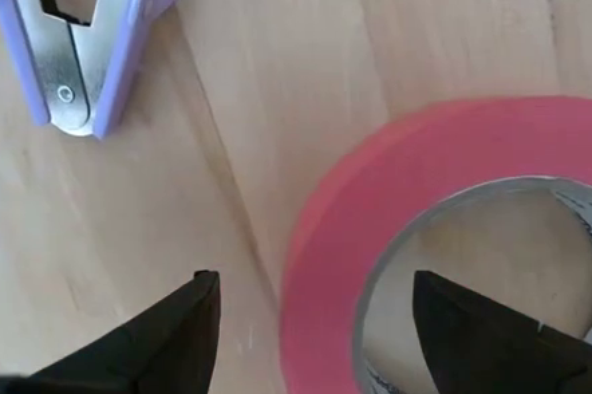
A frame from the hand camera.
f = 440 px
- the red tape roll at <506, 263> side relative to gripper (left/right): Right.
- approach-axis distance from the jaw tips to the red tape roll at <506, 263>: 2 centimetres.
